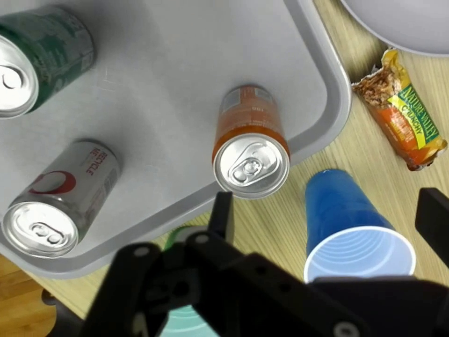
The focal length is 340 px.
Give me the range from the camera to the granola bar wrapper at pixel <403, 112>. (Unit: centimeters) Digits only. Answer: 31.5
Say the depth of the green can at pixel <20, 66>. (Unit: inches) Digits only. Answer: 7.8
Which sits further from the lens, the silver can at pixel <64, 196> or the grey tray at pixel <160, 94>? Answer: grey tray
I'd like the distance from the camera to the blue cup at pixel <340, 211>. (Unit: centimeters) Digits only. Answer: 29.6
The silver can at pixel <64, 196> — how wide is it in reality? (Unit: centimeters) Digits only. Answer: 5.7
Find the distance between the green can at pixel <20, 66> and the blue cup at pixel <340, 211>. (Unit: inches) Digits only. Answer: 9.9
